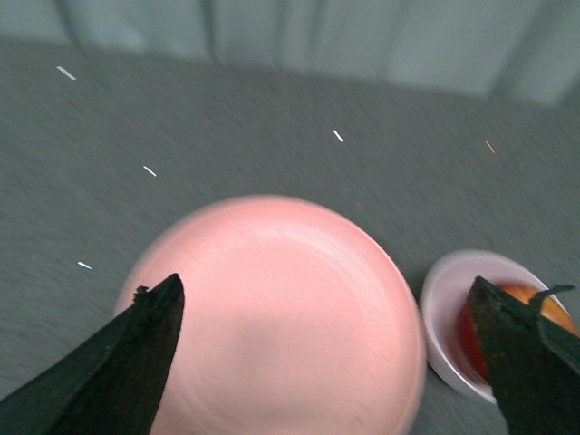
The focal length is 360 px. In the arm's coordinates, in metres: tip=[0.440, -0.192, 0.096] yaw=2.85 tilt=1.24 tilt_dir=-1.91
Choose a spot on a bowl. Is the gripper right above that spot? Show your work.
Bowl: at (449, 278)
Where the gripper would land: (262, 433)
Error right in the image ≈ 0.154 m
Error up in the image ≈ 0.117 m
Image right, in the arm's axes = (cos(yaw), sin(yaw)) = (cos(2.85), sin(2.85)) = (-0.958, 0.287)
Image up, in the arm's axes = (-sin(yaw), cos(yaw)) = (-0.287, -0.958)
Move = error right × image right + error up × image up = 0.154 × (-0.958, 0.287) + 0.117 × (-0.287, -0.958) = (-0.181, -0.068) m
New position = tip + move = (0.440, -0.192) + (-0.181, -0.068) = (0.259, -0.260) m
Length of the move = √((-0.181)² + (-0.068)²) = 0.193 m
Lined up (within 0.02 m)? 0.193 ≥ 0.02, so no
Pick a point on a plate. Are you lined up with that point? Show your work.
Plate: at (301, 339)
Where the gripper would land: (262, 433)
Error right in the image ≈ 0.027 m
Error up in the image ≈ 0.066 m
Image right, in the arm's axes = (cos(yaw), sin(yaw)) = (cos(2.85), sin(2.85)) = (-0.958, 0.287)
Image up, in the arm's axes = (-sin(yaw), cos(yaw)) = (-0.287, -0.958)
Move = error right × image right + error up × image up = 0.027 × (-0.958, 0.287) + 0.066 × (-0.287, -0.958) = (-0.045, -0.055) m
New position = tip + move = (0.440, -0.192) + (-0.045, -0.055) = (0.395, -0.247) m
Length of the move = √((-0.045)² + (-0.055)²) = 0.071 m
Lined up (within 0.02 m)? 0.071 ≥ 0.02, so no
